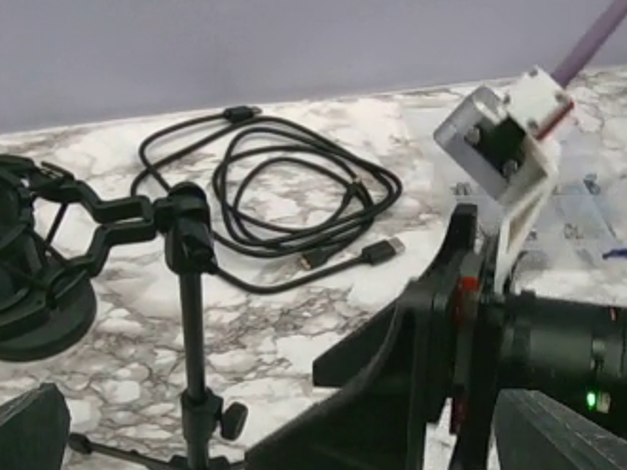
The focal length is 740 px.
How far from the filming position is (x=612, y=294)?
725 mm

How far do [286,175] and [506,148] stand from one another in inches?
20.67

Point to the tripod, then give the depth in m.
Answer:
[190, 423], 0.409 m

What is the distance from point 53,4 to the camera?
0.729 metres

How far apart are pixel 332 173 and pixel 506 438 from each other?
2.205 feet

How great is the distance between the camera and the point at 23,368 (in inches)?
23.18

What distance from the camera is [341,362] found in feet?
1.274

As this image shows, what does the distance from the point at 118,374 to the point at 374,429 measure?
1.200 ft

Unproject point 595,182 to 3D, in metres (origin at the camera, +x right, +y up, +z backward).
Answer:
(0.314, 0.057, -0.831)

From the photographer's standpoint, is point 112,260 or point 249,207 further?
point 249,207

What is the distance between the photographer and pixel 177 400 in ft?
1.913

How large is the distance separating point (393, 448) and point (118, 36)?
0.613 meters

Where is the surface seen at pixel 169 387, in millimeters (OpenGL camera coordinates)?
(-116, -123, -591)

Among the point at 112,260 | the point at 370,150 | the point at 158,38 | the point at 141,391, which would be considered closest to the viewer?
the point at 141,391

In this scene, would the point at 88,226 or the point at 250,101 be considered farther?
the point at 250,101

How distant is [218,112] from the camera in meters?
0.863

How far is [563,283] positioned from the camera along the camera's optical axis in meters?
0.727

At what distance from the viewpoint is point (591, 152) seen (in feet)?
2.929
